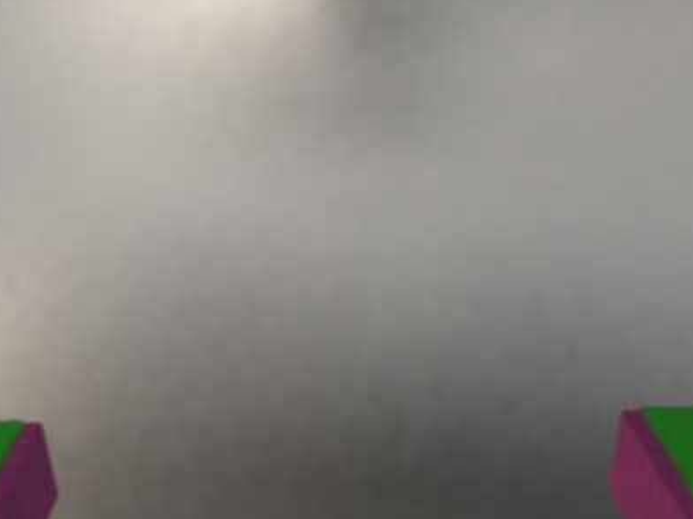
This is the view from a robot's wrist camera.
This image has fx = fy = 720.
Tell me the gap between the fingertips and the surface at 612,398. (in inches) 5.9
Tell me the gap between the fingertips and the surface at 438,405. (in inches) 5.1
